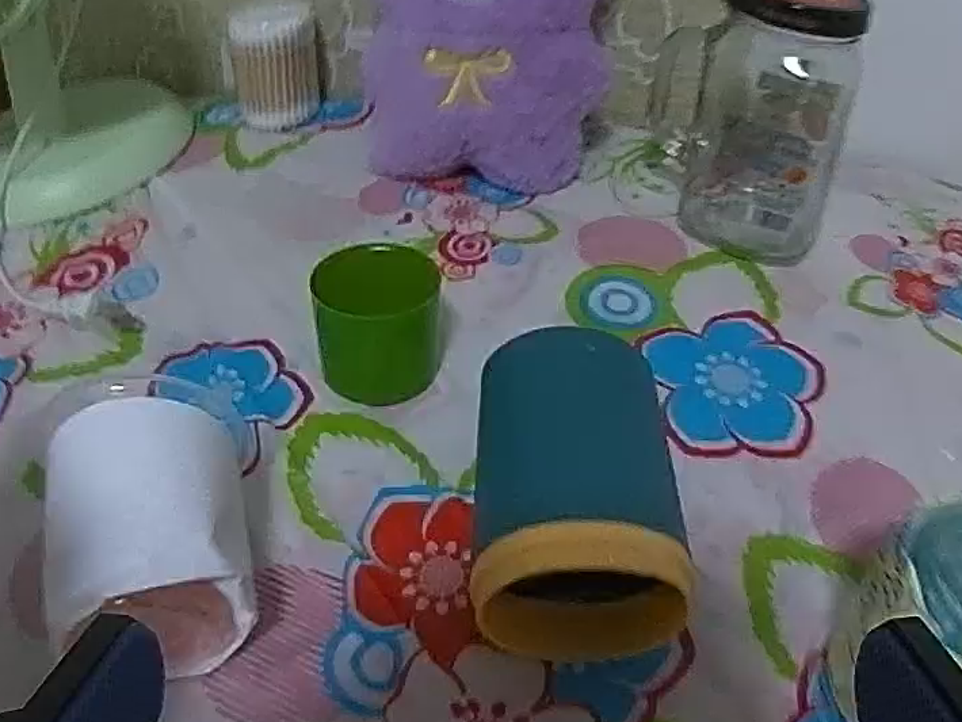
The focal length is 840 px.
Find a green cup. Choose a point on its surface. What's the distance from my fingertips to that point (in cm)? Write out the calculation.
Where the fingertips would meet: pixel (515, 614), depth: about 12.9 cm
Green cup: pixel (396, 350), depth: about 31.7 cm
Ahead = object depth - fingertip depth = 31.7 - 12.9 = 18.8 cm
Right of the fingertips: about -4.4 cm
Down from the fingertips: about -5.0 cm
Total distance = sqrt(ahead^2 + right^2 + down^2) = sqrt(18.8^2 + (-4.4)^2 + (-5.0)^2) = 19.9 cm
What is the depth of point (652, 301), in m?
0.39
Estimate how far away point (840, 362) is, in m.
0.36
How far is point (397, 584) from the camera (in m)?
0.28
